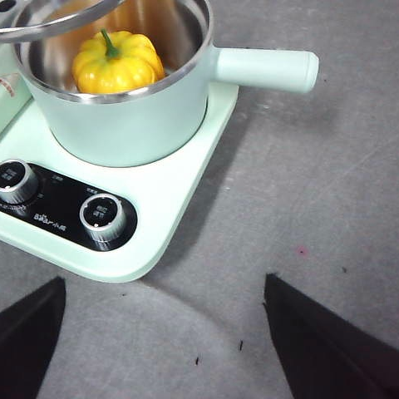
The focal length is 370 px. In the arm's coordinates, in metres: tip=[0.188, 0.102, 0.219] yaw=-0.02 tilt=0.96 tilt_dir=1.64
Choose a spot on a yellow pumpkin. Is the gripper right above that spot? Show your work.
Yellow pumpkin: pixel (116, 63)
Where the gripper would land: (195, 380)
Gap right in the picture ≈ -0.052 m
Gap up in the picture ≈ 0.227 m
Picture right, in the arm's axes = (cos(yaw), sin(yaw)) = (cos(-0.02), sin(-0.02)) = (1.000, -0.020)
Picture up, in the arm's axes = (-sin(yaw), cos(yaw)) = (0.020, 1.000)
Move = gap right * picture right + gap up * picture up = -0.052 * (1.000, -0.020) + 0.227 * (0.020, 1.000) = (-0.047, 0.228) m
Goal = tip + move = (0.188, 0.102) + (-0.047, 0.228) = (0.141, 0.330) m
Length of the move = sqrt((-0.047)^2 + 0.228^2) = 0.233 m
Lined up (within 0.02 m)? 0.233 >= 0.02, so no
